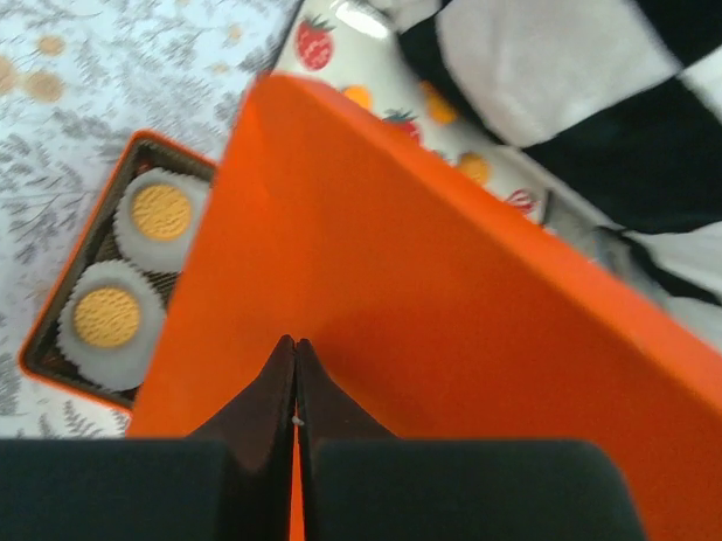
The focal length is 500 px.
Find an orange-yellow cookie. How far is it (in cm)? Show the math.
Position in the image: (108, 310)
Opposite edges: (74, 317), (139, 317)
Span in the image = 139 - 74 = 65 px
Real span ≈ 4.8 cm
Depth = focal length × real span / span in the image = 500 × 4.8 / 65 = 36.9 cm
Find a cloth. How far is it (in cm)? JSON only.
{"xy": [634, 90], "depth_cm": 38.9}
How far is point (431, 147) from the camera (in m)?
0.553
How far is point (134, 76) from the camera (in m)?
0.446
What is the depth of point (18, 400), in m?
0.370
